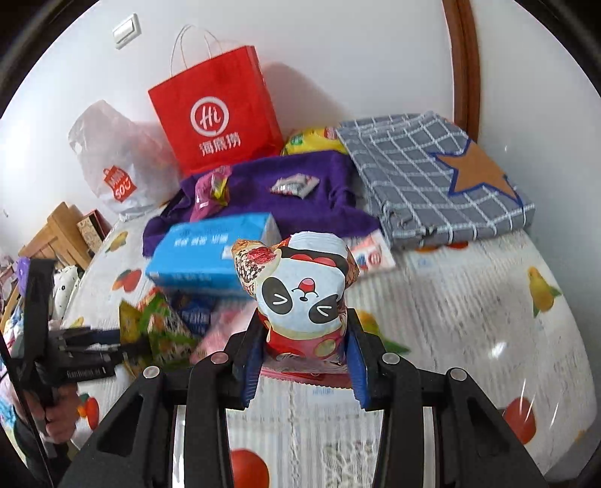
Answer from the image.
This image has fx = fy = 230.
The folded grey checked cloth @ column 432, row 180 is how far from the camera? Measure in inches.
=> Looks like 12.0 inches.
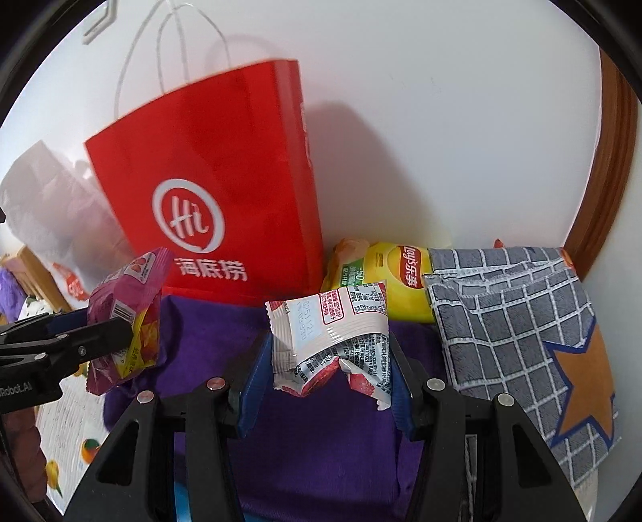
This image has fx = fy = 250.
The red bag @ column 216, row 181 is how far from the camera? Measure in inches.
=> Looks like 6.7 inches.
